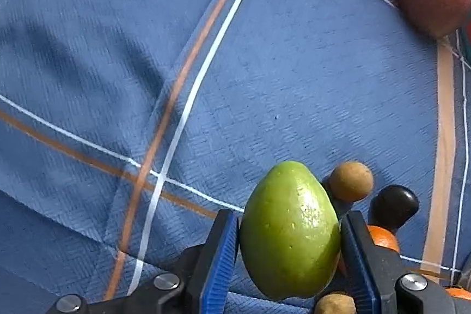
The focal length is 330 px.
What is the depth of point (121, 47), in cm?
16.6
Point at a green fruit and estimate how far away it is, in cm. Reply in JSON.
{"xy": [290, 229], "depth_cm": 11.0}
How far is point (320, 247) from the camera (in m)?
0.111
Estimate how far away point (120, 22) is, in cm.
17.0
